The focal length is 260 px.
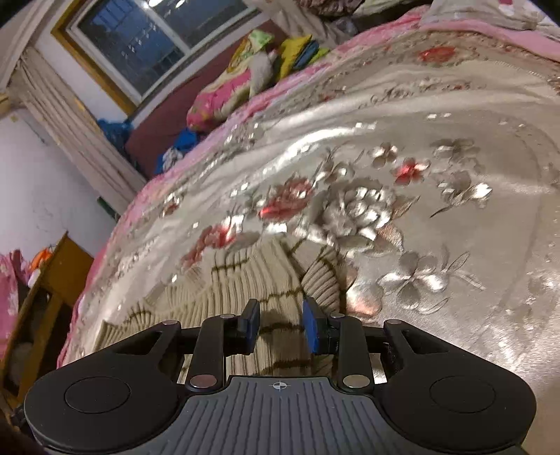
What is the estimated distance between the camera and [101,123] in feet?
5.772

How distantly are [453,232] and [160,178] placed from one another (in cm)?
114.3

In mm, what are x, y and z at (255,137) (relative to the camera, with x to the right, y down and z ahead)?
(-53, -218, 515)

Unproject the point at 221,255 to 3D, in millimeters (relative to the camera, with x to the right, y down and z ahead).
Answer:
(-65, 15, 283)

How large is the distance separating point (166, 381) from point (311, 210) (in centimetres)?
23.5

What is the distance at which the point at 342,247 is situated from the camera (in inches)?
8.47

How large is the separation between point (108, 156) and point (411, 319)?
2396 mm

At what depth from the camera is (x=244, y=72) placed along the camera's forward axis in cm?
129.7

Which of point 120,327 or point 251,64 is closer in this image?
point 120,327

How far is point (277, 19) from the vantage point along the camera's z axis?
1319mm

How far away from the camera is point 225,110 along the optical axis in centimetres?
132.3

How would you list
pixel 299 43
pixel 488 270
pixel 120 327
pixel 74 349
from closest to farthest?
pixel 488 270
pixel 120 327
pixel 74 349
pixel 299 43

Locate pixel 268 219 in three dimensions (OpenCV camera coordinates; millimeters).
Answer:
(-14, -25, 304)

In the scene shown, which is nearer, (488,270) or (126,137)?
(488,270)

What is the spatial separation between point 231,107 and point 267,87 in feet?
0.751

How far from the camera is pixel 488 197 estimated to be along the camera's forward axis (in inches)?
5.95

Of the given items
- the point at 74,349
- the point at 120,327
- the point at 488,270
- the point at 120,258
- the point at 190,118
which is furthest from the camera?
the point at 190,118

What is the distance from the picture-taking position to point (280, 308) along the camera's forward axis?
0.541 ft

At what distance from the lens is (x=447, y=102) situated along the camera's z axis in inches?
9.95

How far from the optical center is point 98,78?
1536 millimetres

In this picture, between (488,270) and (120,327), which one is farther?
(120,327)

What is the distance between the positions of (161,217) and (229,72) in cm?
138.8

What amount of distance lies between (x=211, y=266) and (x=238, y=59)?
1.694m
